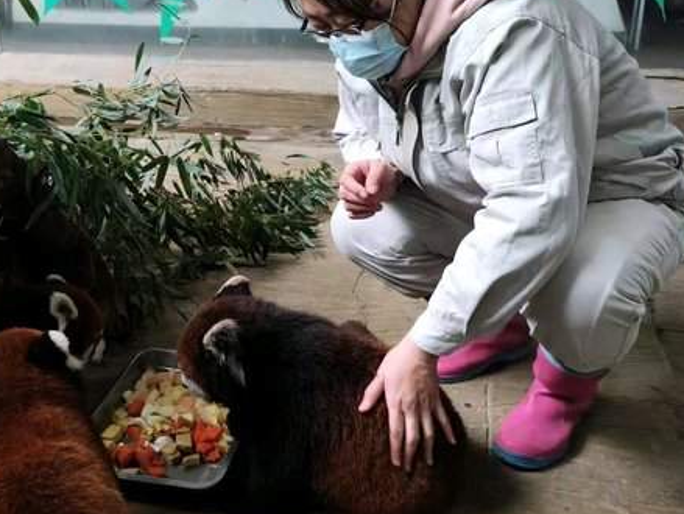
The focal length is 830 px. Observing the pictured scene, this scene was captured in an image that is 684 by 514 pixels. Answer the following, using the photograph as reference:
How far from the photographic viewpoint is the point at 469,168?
77.5 inches

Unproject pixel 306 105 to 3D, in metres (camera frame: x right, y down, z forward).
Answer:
(-0.18, -0.76, 4.11)

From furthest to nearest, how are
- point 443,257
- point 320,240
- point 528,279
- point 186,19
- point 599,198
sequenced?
1. point 186,19
2. point 320,240
3. point 443,257
4. point 599,198
5. point 528,279

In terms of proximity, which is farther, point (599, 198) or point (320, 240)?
point (320, 240)

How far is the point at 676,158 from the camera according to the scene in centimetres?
212

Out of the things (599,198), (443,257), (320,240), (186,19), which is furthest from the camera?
(186,19)

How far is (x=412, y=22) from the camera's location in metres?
1.78

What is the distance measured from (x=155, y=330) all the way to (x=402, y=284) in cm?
84

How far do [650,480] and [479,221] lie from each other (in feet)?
2.83

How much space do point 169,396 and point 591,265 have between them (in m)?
1.11

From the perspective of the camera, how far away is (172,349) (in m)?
2.55

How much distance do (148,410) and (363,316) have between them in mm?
932

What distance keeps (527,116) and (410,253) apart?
0.85 meters

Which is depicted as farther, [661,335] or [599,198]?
[661,335]

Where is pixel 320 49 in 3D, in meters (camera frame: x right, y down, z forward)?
(-0.12, -1.13, 4.45)

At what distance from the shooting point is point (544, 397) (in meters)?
2.15

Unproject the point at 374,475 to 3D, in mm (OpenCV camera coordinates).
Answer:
(66, 455, 1757)

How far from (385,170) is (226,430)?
826 millimetres

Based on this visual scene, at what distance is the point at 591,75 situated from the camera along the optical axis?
1.73 meters

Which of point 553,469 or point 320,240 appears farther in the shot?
point 320,240

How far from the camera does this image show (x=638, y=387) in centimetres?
247

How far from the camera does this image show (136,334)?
2.69m

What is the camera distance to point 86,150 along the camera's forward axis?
93.8 inches
